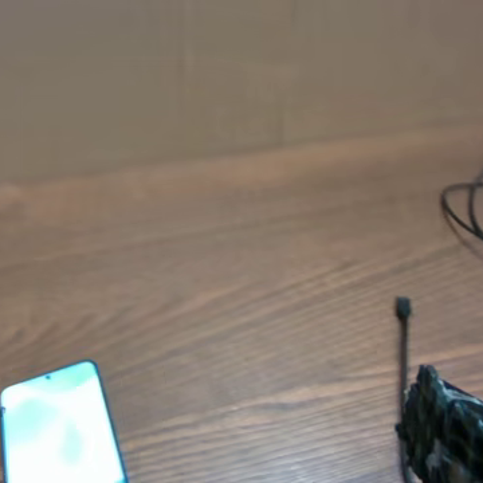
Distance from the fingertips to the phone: 252 mm.
